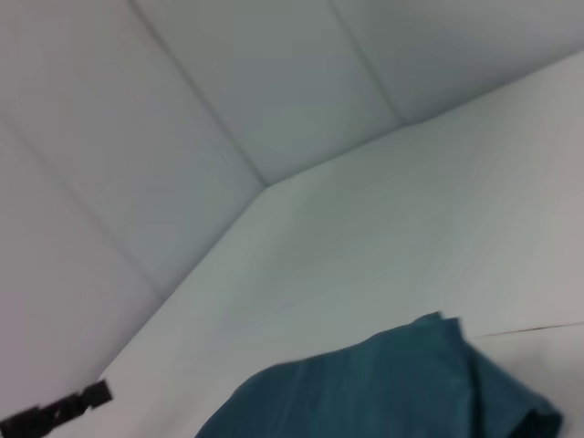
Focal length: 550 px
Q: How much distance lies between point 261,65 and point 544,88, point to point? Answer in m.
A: 0.524 metres
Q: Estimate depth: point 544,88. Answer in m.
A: 0.790 metres
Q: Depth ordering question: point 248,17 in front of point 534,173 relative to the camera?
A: no
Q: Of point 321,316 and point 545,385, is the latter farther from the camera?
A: no
